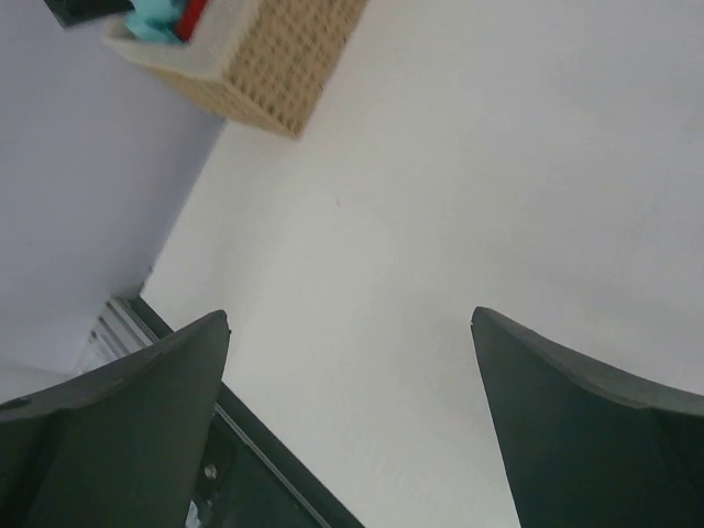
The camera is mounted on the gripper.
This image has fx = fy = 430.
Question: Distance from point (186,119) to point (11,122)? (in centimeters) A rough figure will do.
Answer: Best guess: 24 centimeters.

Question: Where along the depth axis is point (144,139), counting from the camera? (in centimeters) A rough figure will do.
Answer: About 69 centimeters from the camera.

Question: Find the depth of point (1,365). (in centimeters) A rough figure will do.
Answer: Maybe 67 centimeters.

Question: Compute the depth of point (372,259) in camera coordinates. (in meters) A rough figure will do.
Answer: Close to 0.48 meters.

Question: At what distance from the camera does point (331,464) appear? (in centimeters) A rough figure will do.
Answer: Roughly 44 centimeters.

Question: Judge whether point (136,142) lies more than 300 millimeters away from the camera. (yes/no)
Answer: yes

